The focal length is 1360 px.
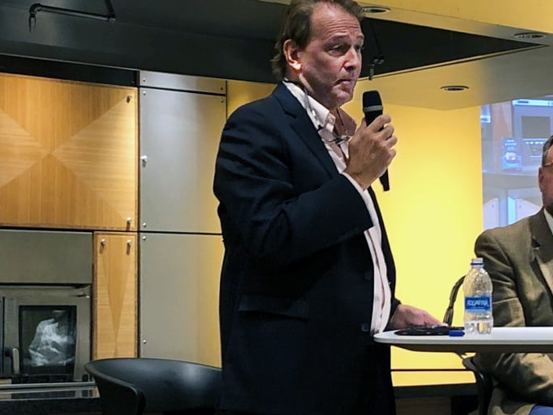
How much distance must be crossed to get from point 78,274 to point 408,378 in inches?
95.6

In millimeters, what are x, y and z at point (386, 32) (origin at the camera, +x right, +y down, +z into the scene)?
(468, -742, 5781)

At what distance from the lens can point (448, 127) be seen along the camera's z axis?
23.3 ft

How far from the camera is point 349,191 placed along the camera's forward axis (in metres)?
2.53

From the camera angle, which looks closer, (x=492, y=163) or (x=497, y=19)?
(x=497, y=19)

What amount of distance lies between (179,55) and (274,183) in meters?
3.82

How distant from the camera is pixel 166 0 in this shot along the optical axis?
225 inches

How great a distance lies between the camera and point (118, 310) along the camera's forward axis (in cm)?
675

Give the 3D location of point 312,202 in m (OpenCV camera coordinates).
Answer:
(0.07, -0.01, 2.52)

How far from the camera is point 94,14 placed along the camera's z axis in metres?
5.75

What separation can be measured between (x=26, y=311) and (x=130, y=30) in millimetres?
1449

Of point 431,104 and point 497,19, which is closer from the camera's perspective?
point 497,19

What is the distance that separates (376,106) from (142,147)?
4309mm

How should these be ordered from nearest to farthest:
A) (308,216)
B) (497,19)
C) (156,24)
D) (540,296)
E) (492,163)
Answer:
(308,216) < (540,296) < (497,19) < (156,24) < (492,163)

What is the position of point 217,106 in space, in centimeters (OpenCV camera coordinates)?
(-30, -52, 709)

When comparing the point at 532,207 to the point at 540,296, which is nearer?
the point at 540,296

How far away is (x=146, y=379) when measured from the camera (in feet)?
12.6

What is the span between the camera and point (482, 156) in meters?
8.44

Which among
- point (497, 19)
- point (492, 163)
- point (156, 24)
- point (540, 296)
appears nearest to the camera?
point (540, 296)

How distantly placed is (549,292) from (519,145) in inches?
218

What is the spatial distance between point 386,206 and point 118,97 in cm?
145

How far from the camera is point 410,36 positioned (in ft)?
18.8

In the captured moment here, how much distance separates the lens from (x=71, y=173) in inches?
263
